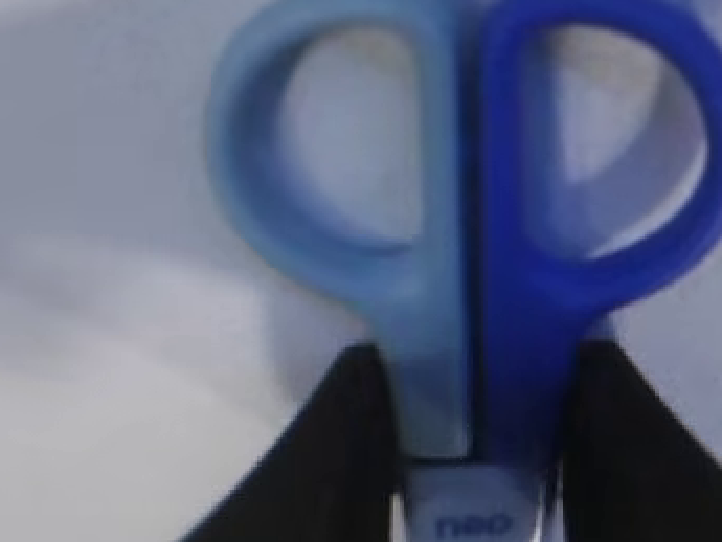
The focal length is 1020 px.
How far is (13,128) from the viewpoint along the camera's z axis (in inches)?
4.22

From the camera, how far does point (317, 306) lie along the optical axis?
114 millimetres

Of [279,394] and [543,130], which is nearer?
[543,130]

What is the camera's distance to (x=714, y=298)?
0.108m

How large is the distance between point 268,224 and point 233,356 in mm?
21

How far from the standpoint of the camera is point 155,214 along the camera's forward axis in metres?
0.110

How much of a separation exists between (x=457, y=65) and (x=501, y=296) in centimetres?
2.4

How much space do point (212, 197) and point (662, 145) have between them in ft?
0.151

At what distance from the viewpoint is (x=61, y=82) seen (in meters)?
0.104

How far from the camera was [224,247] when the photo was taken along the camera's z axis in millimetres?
111

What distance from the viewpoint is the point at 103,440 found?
5.04 inches

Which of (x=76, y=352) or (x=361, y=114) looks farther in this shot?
(x=76, y=352)

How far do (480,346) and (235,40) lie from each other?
1.58 inches

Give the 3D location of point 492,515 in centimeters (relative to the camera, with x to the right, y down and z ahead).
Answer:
(1.5, 2.7, 11.7)

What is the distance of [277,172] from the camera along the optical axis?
10.4 cm

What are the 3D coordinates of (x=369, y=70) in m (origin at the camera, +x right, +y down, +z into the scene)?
(0.001, -0.019, 0.097)

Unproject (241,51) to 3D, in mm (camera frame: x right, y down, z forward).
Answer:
(-11, -21, 98)

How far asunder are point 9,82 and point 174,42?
1.7 cm

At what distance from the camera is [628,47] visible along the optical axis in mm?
93

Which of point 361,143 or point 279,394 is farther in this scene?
point 279,394
